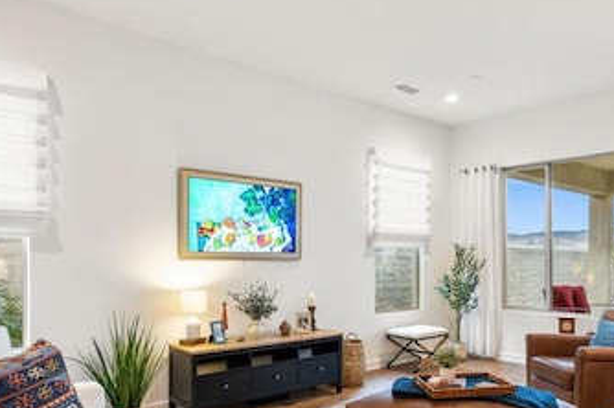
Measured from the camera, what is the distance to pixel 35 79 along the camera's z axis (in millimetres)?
3795

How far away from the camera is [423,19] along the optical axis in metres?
3.84

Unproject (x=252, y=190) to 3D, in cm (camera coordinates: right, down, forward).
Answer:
(-46, -10, 474)

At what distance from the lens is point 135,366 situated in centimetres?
371

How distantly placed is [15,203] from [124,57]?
53.3 inches

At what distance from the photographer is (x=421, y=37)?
4.16 m

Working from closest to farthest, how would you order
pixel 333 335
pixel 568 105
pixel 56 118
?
1. pixel 56 118
2. pixel 333 335
3. pixel 568 105

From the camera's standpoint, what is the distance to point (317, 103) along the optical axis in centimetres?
537

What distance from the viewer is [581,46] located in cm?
418

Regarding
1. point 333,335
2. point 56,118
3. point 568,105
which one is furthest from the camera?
point 568,105

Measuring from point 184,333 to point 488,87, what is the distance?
3.73 metres

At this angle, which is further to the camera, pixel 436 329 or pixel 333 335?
pixel 436 329

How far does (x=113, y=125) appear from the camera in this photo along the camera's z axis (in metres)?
4.12

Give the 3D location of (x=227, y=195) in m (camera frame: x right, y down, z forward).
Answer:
(-0.67, -0.05, 4.60)

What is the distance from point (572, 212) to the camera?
5.70m

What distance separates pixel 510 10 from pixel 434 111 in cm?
244

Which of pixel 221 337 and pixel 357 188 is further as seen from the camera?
pixel 357 188

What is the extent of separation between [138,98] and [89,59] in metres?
0.41

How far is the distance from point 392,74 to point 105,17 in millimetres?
2413

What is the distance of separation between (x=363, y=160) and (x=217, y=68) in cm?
182

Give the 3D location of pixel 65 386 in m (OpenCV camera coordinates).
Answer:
(-0.97, 0.75, 2.13)

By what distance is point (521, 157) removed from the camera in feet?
19.4

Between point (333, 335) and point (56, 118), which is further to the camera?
point (333, 335)
